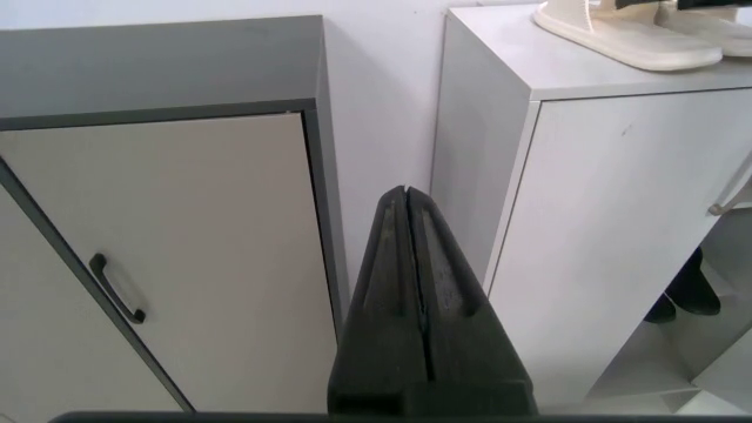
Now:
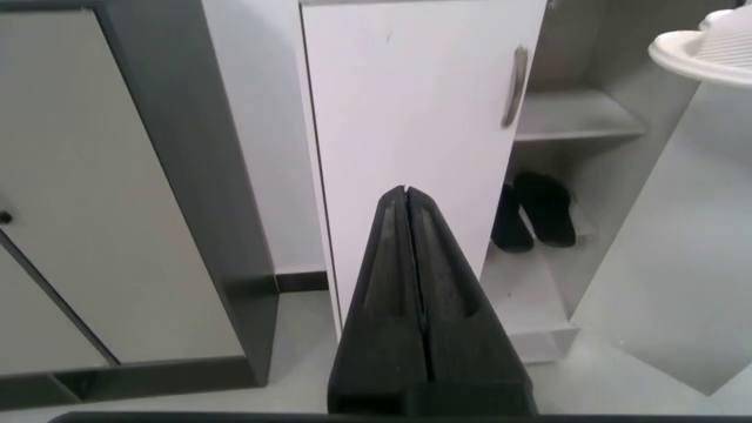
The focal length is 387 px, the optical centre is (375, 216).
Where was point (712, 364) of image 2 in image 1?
out of view
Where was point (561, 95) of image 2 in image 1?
hidden
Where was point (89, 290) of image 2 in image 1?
[238, 292]
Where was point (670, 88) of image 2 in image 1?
out of view
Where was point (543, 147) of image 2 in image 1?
hidden
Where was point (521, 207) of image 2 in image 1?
hidden
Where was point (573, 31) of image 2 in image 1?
hidden
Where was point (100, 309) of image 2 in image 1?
[241, 308]
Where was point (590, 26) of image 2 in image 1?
hidden
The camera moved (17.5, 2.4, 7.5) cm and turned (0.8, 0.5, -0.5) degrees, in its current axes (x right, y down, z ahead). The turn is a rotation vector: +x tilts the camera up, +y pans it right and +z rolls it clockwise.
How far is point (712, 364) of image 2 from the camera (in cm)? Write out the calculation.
Same point in image 1: out of view, so can't triangulate
Estimated depth ≈ 57.8 cm
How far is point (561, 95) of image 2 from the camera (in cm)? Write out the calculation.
Same point in image 1: hidden, so can't triangulate
Estimated depth ≈ 57.7 cm
